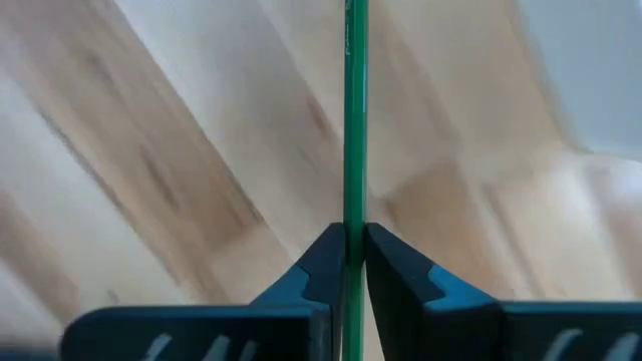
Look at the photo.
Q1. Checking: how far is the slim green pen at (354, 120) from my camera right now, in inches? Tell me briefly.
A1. In this image, the depth of the slim green pen at (354, 120) is roughly 3.7 in.

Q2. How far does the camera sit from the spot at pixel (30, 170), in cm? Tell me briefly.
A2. In camera coordinates, the spot at pixel (30, 170) has a depth of 11.3 cm.

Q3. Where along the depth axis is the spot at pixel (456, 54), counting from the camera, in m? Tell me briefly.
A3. The distance from the camera to the spot at pixel (456, 54) is 0.134 m.

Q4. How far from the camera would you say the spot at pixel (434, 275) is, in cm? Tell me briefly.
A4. The z-distance from the camera to the spot at pixel (434, 275) is 6.9 cm.

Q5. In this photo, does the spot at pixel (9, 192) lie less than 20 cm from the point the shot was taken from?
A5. Yes

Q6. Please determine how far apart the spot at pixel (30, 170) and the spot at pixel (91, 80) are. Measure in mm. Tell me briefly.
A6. Going straight from the spot at pixel (30, 170) to the spot at pixel (91, 80) covers 39 mm.

